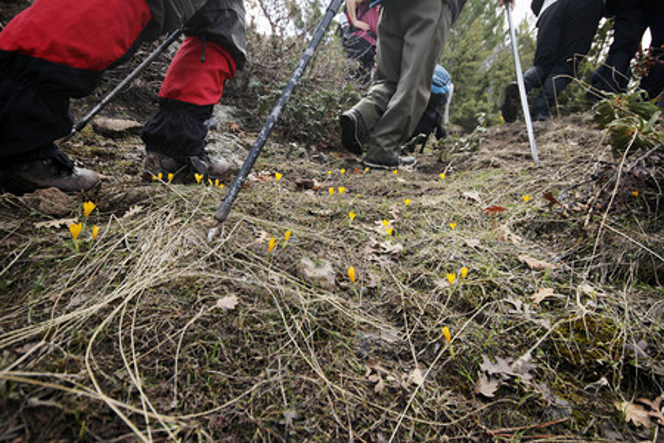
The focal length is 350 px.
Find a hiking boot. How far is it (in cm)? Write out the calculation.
Position in the image: (183, 167)
Endpoints: (143, 166), (229, 169)
Apparent span = √((229 - 143)² + (169 - 166)²) = 86 px
Physical span ≈ 23.6 cm
Depth = focal length × physical span / apparent span = 350 × 23.6 / 86 = 96.0 cm
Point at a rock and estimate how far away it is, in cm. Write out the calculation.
Position in the image: (115, 127)
Endpoints: (92, 126), (140, 129)
Apparent span = √((140 - 92)² + (129 - 126)²) = 48 px
Physical span ≈ 18.3 cm
Depth = focal length × physical span / apparent span = 350 × 18.3 / 48 = 133.4 cm
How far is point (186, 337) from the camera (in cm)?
50.4
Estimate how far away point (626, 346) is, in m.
0.588
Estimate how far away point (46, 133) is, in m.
0.688
